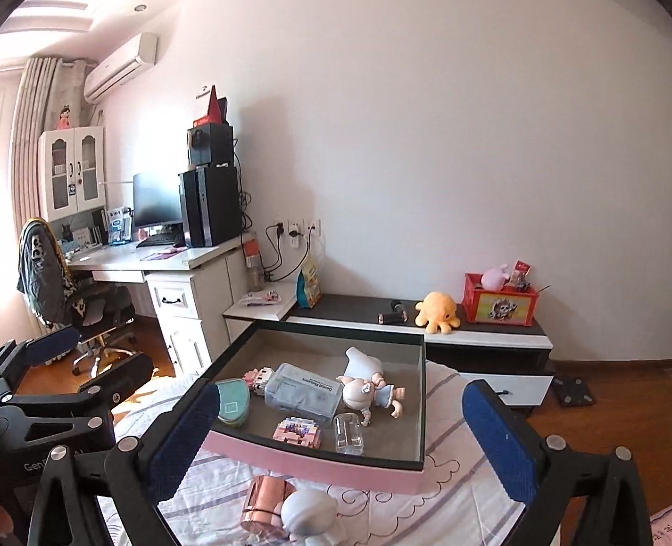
Query: Between the point at (177, 78) and the copper cup near (267, 503), which is further from where the shot was taken?
(A) the copper cup near (267, 503)
(B) the point at (177, 78)
Result: B
Query: what depth is the tray near (307, 463) at
(A) 0.4 ft
(B) 0.8 ft
(C) 0.5 ft
(D) 0.3 ft
Result: B
Query: Which lies at a shorter distance from the camera: the point at (365, 507) or the point at (376, 121)?
(A) the point at (365, 507)
(B) the point at (376, 121)
Result: A
Query: Compute the norm of the vector from the copper cup near (267, 503) to the point at (365, 507).
(A) 0.1 ft
(B) 0.3 ft
(C) 0.2 ft
Result: B
Query: Would you say the point at (397, 161) lies more than 5.4 ft from where the camera is?
(A) No
(B) Yes
Result: A
Query: Work out whether the point at (341, 133) or the point at (337, 289) is the more distant one.
(A) the point at (337, 289)
(B) the point at (341, 133)
Result: A
Query: Distance of the point at (302, 140) relative to the tray near (307, 463)?
(A) 9.6 ft
(B) 4.6 ft
(C) 6.7 ft
Result: B
Query: Depth reading at the point at (302, 140)?
(A) 29.5 ft
(B) 8.3 ft
(C) 15.7 ft
(D) 4.4 ft
Result: D
